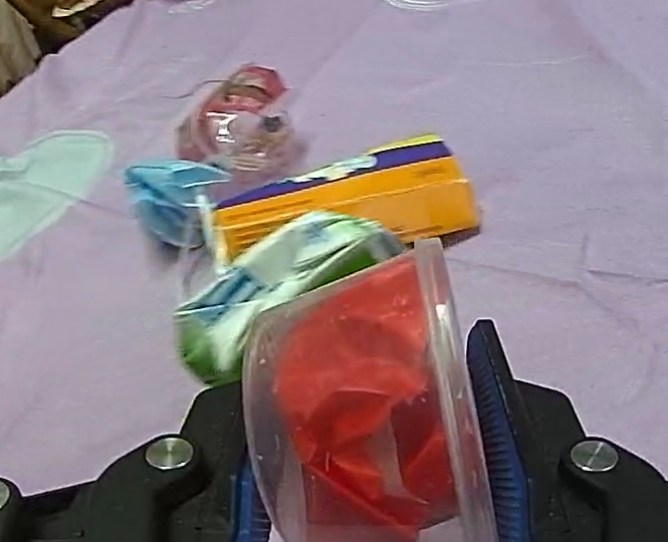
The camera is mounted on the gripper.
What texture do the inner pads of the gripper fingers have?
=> Ridged, with parallel grooves
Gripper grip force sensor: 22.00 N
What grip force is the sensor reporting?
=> The sensor reports a grip force of 22.00 N.
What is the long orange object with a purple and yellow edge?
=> A box
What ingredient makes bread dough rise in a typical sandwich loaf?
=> Yeast
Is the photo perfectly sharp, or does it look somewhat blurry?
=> It looks somewhat blurry, especially on the objects farther back.
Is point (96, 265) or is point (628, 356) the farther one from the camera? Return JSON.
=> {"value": "point (96, 265)"}
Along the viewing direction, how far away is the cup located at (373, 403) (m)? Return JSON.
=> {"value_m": 0.09}
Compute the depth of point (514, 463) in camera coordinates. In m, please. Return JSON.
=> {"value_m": 0.08}
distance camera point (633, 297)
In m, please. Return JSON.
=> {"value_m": 0.21}
